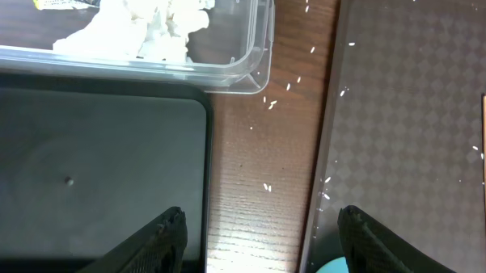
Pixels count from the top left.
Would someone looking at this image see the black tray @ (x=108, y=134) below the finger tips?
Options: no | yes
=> no
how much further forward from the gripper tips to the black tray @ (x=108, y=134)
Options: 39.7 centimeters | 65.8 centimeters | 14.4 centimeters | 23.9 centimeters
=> 14.4 centimeters
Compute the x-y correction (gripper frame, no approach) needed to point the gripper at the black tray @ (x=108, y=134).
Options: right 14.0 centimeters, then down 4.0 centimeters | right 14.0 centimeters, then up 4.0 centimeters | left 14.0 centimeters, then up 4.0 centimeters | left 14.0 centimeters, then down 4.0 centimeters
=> left 14.0 centimeters, then down 4.0 centimeters
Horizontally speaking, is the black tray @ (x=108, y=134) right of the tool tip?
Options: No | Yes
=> No
